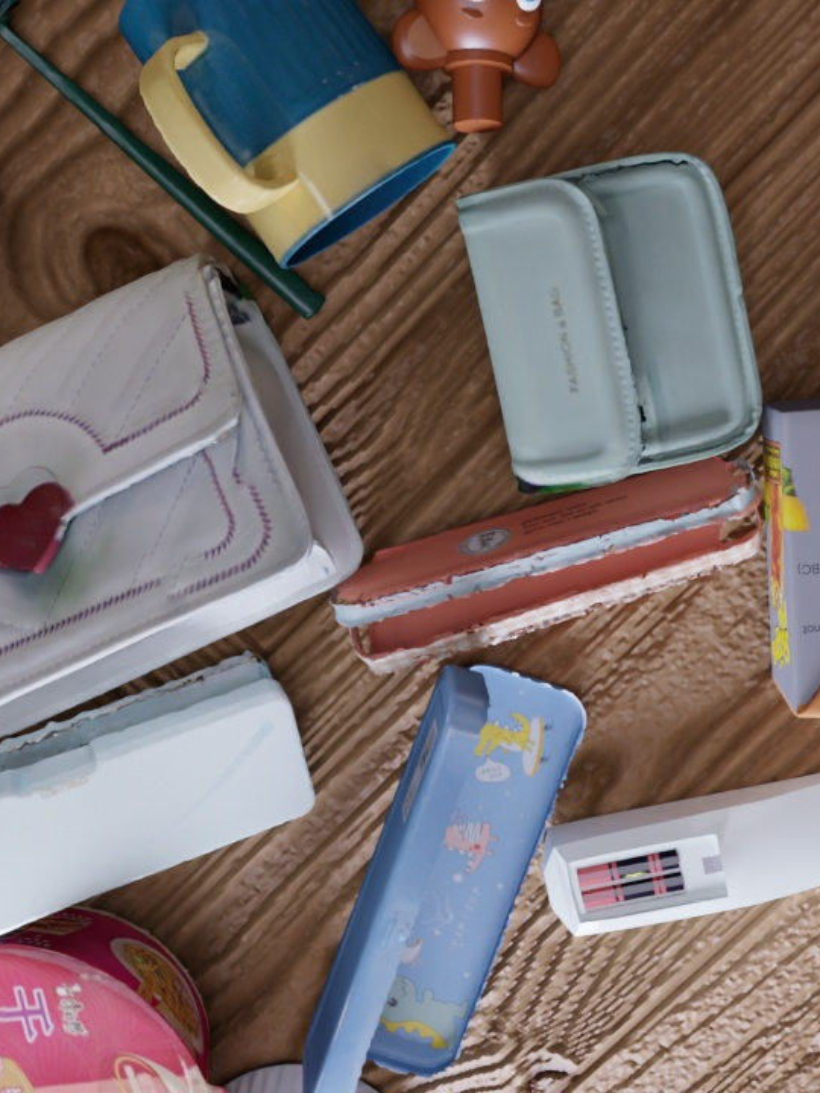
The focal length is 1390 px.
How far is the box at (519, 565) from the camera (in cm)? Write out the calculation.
Edges: (338, 622), (760, 499)
Real span ≈ 18.5 cm
Apparent span = √((760 - 338)² + (622 - 499)²) = 440 px
Depth = focal length × real span / apparent span = 1390 × 18.5 / 440 = 58.4 cm
